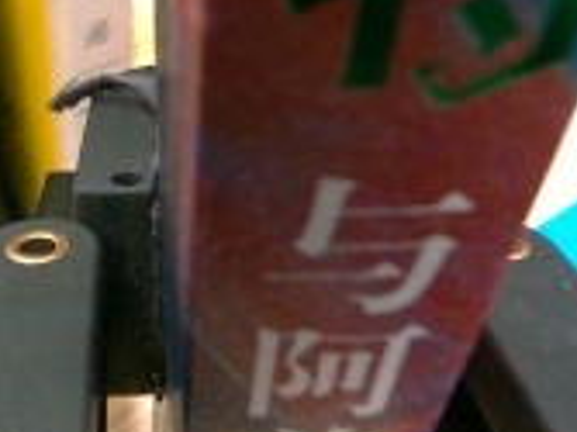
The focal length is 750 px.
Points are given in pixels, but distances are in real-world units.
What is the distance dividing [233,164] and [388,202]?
0.010 meters

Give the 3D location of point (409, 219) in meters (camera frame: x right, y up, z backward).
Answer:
(0.008, 0.000, -0.051)

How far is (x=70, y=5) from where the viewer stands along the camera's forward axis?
0.111 metres

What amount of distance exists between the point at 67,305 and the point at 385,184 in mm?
33

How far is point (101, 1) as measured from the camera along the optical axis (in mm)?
114

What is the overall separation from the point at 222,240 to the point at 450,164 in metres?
0.015

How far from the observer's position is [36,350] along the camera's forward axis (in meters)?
0.061

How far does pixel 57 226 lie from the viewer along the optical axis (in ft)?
0.257

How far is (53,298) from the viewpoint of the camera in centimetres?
6.7

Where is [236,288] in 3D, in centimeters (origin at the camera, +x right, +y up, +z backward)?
(-0.4, -0.5, -5.4)

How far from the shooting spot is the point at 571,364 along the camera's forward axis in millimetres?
67

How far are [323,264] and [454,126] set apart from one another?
1.4cm

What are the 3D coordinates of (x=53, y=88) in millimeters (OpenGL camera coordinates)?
(-40, 21, -121)

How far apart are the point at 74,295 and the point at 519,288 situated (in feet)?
0.139

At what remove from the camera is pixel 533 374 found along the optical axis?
6.5 cm

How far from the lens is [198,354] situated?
0.194 ft

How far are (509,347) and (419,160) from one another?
28mm

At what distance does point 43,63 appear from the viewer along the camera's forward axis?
11.7 cm
